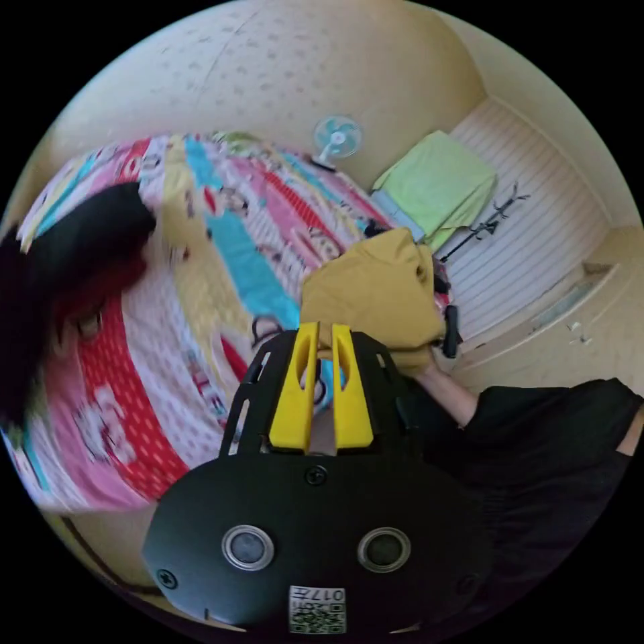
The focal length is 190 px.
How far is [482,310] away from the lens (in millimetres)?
1887

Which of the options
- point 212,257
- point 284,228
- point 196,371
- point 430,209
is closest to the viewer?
point 196,371

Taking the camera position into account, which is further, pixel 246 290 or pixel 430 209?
pixel 430 209

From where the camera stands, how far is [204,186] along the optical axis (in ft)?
1.49

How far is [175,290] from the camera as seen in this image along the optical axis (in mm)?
279

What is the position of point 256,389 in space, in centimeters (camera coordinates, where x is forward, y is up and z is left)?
(7.7, -2.6, 3.0)

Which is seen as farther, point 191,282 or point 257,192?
point 257,192

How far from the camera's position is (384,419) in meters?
0.07

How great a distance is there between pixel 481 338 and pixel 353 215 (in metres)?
2.32

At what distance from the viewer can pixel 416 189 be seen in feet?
5.02

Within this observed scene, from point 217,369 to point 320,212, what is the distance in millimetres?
711

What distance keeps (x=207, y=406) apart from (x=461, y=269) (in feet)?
8.31

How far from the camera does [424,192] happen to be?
4.897 ft

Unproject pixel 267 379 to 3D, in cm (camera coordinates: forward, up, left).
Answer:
(8.2, -2.3, 2.6)

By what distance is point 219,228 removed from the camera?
40.8 cm

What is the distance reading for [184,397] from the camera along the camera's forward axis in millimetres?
210

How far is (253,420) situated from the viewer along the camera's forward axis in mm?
65

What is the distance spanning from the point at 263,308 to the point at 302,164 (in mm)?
1235

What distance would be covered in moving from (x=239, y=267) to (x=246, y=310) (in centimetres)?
11.7

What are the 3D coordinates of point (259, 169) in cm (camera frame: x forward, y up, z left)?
(69.5, 77.0, 31.9)

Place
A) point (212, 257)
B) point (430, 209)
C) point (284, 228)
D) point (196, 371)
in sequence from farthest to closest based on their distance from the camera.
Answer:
point (430, 209), point (284, 228), point (212, 257), point (196, 371)

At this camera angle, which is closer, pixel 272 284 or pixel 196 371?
pixel 196 371

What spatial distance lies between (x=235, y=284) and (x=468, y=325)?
2.69 meters
